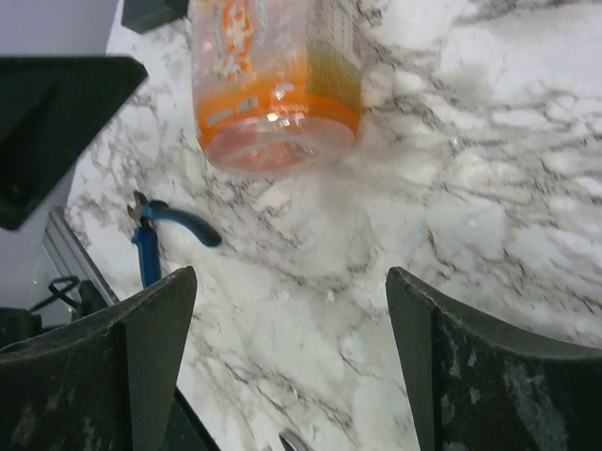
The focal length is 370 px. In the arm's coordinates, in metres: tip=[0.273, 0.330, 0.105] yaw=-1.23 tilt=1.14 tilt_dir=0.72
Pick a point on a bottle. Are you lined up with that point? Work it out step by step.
Bottle: at (277, 72)
Going straight down, the gripper lands at: (393, 275)
Gap right in the picture ≈ -0.028 m
Gap up in the picture ≈ 0.110 m
Picture right, in the arm's axes = (cos(yaw), sin(yaw)) = (cos(-1.23), sin(-1.23)) = (0.334, -0.942)
Picture up, in the arm's axes = (-sin(yaw), cos(yaw)) = (0.942, 0.334)
Move = gap right × picture right + gap up × picture up = -0.028 × (0.334, -0.942) + 0.110 × (0.942, 0.334) = (0.094, 0.063) m
Goal = tip + move = (0.273, 0.330) + (0.094, 0.063) = (0.367, 0.393) m
Distance to move = √(0.094² + 0.063²) = 0.113 m
Lined up (within 0.02 m)? 0.113 ≥ 0.02, so no
